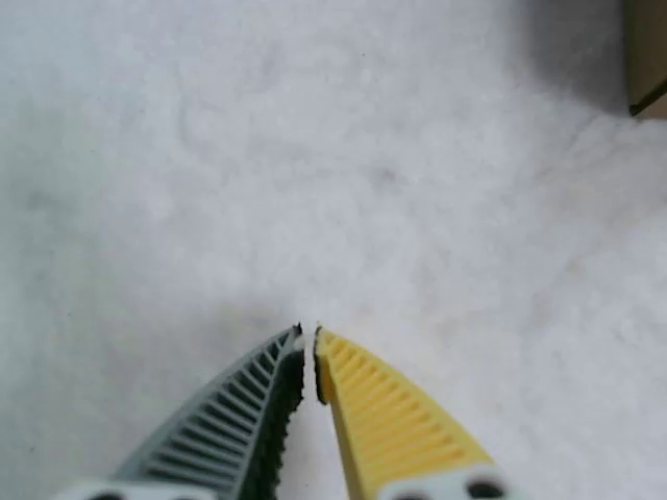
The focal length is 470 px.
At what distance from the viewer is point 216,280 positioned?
0.485 feet

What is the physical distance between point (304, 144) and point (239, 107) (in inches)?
1.03

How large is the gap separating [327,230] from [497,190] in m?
0.06

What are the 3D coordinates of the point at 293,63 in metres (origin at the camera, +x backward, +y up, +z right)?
(-0.162, 0.065, -0.014)

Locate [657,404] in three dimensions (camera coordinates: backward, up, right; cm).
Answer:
(-13.7, -4.5, 9.4)

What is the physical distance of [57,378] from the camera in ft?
0.49

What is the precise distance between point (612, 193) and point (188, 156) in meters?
0.14

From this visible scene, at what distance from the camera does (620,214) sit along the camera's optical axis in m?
0.15

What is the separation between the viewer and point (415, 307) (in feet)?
0.47

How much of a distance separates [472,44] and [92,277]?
5.86 inches

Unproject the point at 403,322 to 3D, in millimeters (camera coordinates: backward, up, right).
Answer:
(-143, -22, 21)

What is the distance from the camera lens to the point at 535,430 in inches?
5.38

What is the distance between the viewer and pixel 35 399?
148mm

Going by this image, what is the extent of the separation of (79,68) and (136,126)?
3.2 centimetres

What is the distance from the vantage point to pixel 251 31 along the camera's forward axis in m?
0.17

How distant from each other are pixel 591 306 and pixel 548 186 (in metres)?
0.04

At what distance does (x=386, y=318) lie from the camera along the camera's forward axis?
143mm

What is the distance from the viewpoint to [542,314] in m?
0.14
